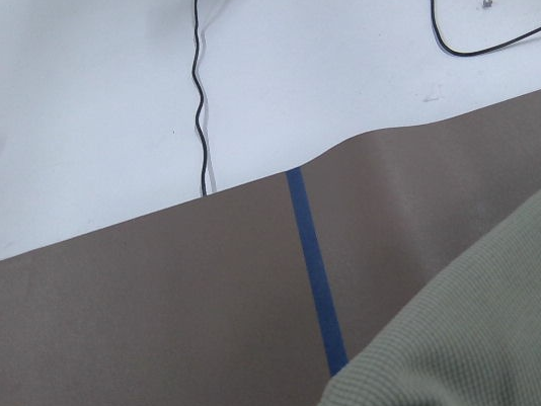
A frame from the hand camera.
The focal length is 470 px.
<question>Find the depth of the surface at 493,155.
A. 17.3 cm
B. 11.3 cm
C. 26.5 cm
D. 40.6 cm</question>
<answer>C.</answer>
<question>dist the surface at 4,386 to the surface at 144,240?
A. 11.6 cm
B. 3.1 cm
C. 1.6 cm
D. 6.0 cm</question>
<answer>A.</answer>
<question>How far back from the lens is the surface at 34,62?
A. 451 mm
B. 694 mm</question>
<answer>B.</answer>
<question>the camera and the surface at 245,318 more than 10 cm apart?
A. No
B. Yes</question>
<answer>B.</answer>
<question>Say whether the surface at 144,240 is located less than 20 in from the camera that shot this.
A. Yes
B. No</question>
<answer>A.</answer>
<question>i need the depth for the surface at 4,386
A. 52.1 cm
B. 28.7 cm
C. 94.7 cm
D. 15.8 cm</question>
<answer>B.</answer>
